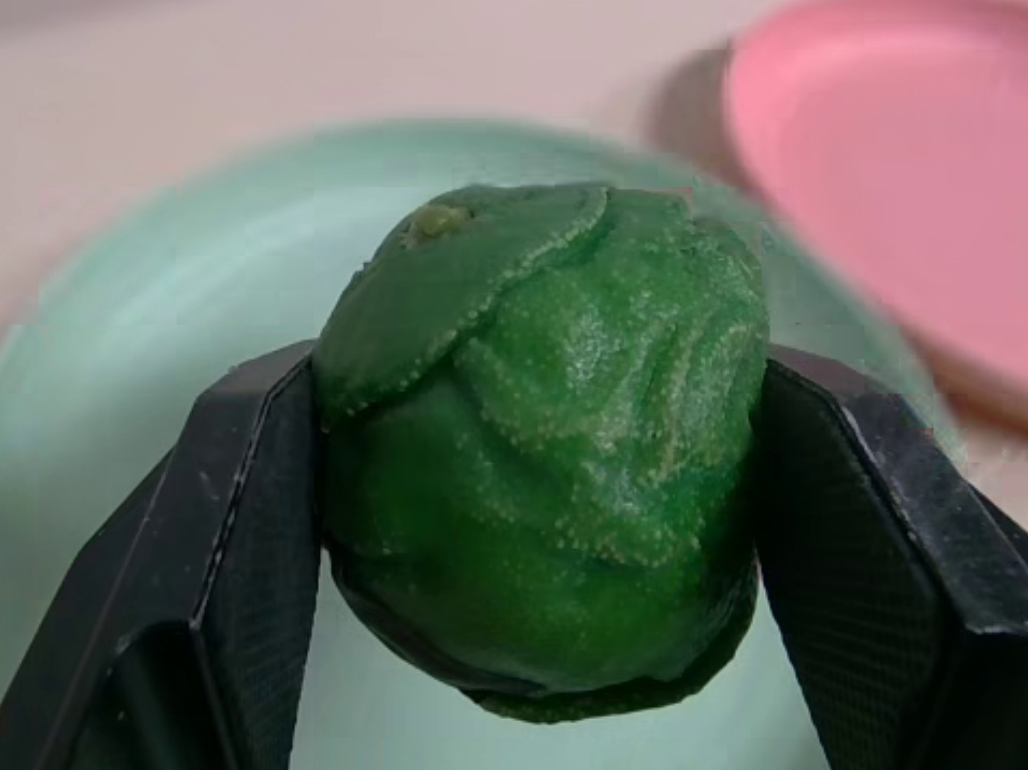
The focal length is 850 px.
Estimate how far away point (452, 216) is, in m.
0.095
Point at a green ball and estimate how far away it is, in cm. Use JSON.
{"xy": [540, 364], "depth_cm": 7.6}
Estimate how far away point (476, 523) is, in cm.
7.4
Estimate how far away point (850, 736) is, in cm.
7.2
